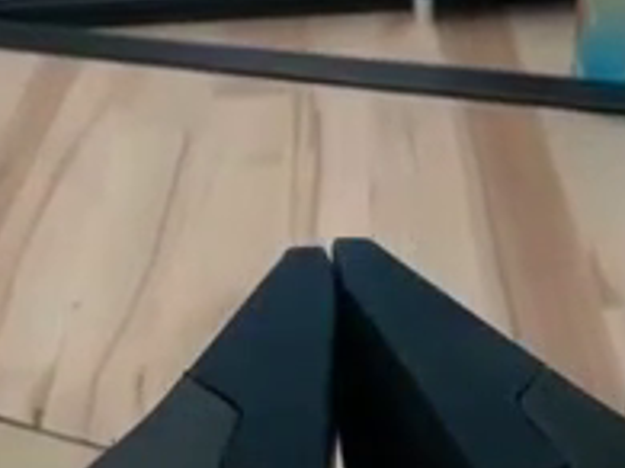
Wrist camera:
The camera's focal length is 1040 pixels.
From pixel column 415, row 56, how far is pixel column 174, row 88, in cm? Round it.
14cm.

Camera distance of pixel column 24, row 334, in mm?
420mm.

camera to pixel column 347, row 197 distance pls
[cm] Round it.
49cm.

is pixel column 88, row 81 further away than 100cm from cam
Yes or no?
No.

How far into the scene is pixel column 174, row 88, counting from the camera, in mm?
589mm.

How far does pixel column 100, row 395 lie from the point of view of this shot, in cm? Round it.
39cm.

